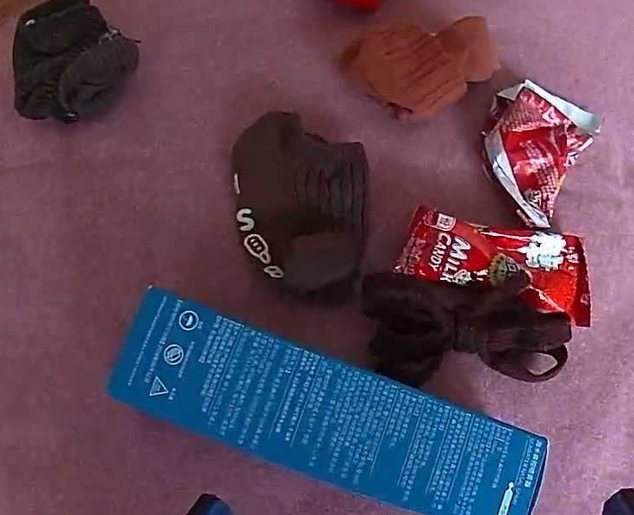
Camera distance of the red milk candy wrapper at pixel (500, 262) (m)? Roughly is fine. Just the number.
0.23
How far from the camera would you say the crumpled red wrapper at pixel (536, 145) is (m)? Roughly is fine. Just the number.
0.26
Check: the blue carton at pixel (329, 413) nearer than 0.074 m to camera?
No.
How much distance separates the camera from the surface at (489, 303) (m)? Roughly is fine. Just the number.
0.23
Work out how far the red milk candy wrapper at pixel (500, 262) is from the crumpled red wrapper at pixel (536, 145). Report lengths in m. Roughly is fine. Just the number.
0.07
